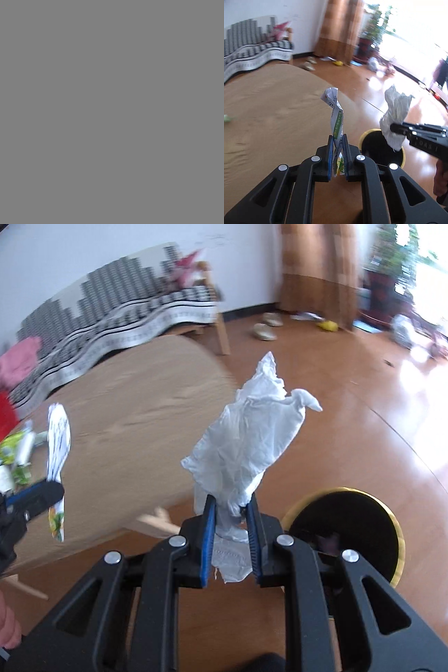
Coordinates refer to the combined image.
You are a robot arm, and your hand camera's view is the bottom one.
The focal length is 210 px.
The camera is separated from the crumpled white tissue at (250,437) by 93 millimetres.
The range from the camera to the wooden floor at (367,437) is 694 millimetres.
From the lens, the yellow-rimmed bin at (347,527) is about 416 millimetres away.
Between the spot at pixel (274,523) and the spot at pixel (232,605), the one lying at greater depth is the spot at pixel (232,605).
